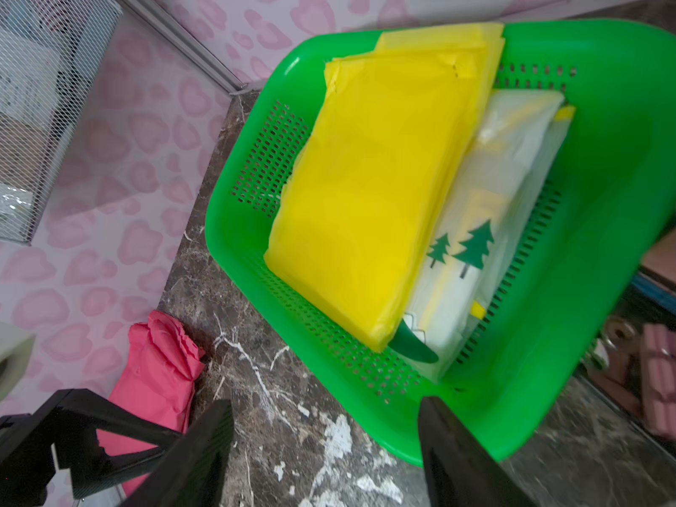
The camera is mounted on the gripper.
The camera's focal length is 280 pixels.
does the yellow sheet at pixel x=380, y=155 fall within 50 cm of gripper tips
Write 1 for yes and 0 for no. 1
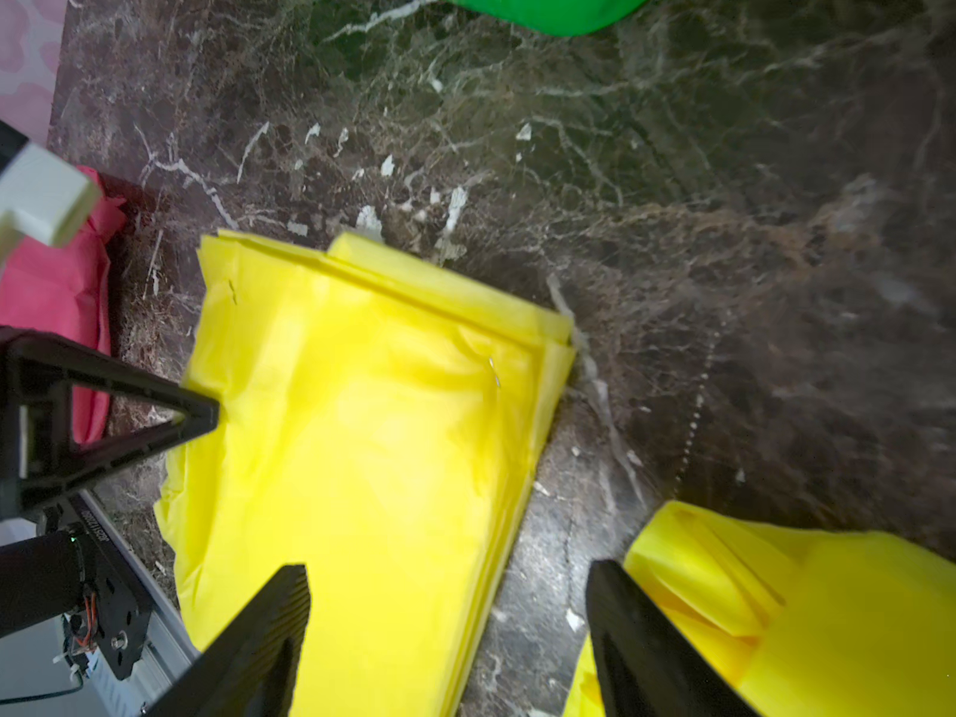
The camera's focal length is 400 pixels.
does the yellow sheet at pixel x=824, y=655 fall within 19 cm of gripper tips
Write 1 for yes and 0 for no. 1
